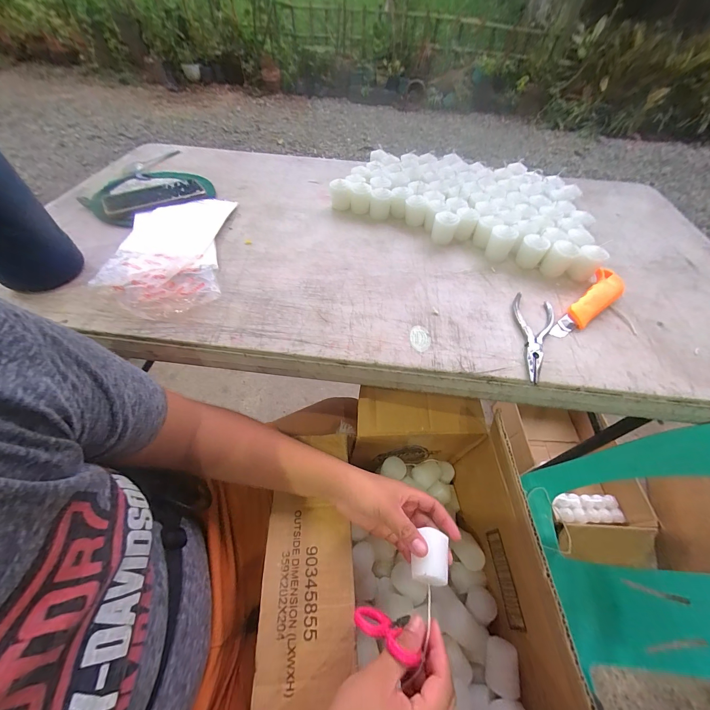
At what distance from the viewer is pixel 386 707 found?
22.0 cm

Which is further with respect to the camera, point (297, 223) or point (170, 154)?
point (170, 154)

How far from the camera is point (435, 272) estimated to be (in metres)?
0.46

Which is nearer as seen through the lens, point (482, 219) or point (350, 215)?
point (482, 219)

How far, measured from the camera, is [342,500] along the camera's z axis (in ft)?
1.14

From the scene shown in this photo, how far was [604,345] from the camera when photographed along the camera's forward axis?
1.269 ft

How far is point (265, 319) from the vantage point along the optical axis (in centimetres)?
38.0

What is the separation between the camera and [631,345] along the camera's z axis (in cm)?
39.1

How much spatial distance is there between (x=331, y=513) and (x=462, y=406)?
0.805ft

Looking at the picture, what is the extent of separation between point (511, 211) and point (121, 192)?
2.253ft

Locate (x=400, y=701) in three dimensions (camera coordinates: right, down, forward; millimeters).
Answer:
(34, 258, 222)

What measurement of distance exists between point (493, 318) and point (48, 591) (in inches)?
18.49

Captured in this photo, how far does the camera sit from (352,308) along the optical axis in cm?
39.9

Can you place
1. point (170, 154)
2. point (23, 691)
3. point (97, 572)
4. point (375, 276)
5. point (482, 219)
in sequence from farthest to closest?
1. point (170, 154)
2. point (482, 219)
3. point (375, 276)
4. point (97, 572)
5. point (23, 691)

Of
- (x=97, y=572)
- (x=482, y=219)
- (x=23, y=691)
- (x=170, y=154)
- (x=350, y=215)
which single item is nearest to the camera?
(x=23, y=691)

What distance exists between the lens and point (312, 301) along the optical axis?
1.321 feet

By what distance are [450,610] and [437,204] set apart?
1.987ft

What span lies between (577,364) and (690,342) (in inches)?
7.20

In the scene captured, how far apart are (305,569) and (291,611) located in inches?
1.47

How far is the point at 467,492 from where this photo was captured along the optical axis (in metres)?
0.50

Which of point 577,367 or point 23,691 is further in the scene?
point 577,367

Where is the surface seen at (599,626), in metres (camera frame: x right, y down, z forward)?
(0.384, 0.427, 0.470)

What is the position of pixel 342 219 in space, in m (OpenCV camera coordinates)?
(-0.023, -0.247, 0.546)
